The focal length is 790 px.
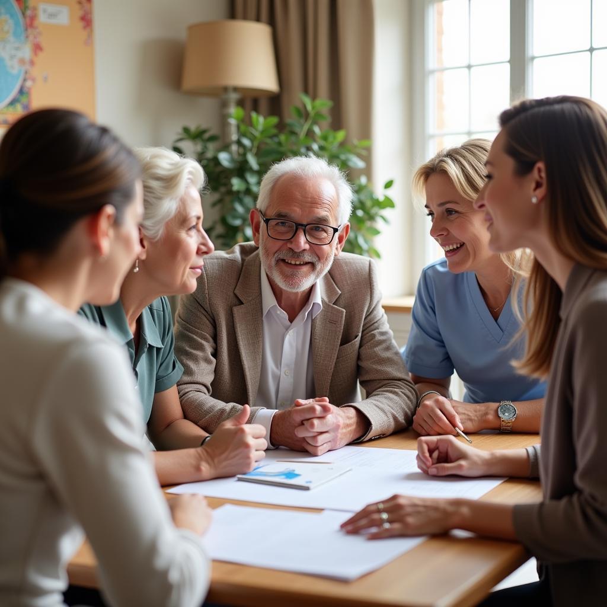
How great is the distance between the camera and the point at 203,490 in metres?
1.54

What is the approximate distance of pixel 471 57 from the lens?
4.12 metres

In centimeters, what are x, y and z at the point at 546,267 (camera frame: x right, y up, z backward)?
(44, 7, -142)

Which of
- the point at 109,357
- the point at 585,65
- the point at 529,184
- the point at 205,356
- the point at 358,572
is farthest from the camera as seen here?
the point at 585,65

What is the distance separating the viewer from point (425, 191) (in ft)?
7.75

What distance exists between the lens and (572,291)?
1322 millimetres

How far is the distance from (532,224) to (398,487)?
1.84ft

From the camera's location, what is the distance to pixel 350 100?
416cm

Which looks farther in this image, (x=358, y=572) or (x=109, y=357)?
(x=358, y=572)

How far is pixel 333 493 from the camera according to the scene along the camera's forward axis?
1.50 meters

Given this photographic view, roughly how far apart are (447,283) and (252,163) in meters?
1.76

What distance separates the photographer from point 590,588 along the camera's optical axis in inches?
50.1

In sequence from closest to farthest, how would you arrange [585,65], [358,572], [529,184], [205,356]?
[358,572], [529,184], [205,356], [585,65]

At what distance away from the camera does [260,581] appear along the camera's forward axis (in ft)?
3.65

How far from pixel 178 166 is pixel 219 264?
1.59 ft

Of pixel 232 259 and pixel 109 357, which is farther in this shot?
pixel 232 259

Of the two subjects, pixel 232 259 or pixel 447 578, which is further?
pixel 232 259

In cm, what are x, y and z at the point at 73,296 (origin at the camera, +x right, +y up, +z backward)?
(-31, 1, -106)

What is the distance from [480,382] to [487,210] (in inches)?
38.5

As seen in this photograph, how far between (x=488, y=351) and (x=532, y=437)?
38 centimetres

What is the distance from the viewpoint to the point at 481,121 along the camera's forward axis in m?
4.16

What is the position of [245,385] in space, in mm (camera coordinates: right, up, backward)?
(-163, -228, -2213)

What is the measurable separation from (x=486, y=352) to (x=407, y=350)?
263 mm
